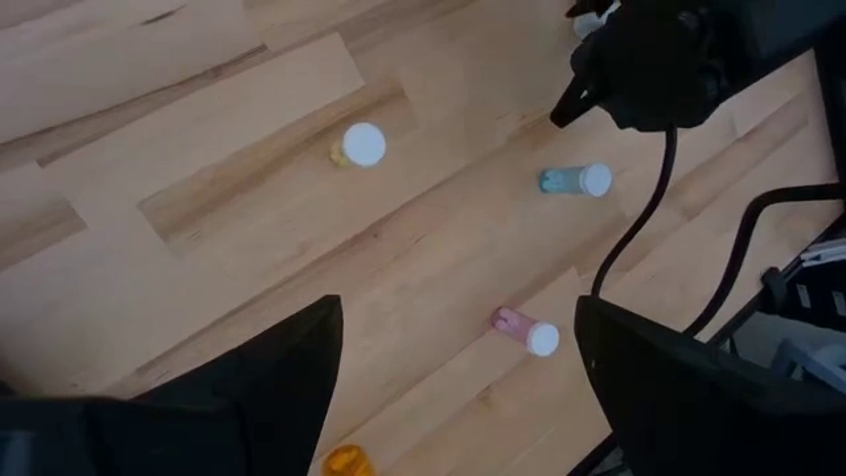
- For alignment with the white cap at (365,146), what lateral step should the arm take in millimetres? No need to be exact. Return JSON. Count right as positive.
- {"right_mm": -48}
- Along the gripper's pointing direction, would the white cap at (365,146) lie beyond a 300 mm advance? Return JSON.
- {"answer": false}
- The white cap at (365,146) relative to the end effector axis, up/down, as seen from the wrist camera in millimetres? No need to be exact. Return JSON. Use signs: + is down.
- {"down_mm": -21}
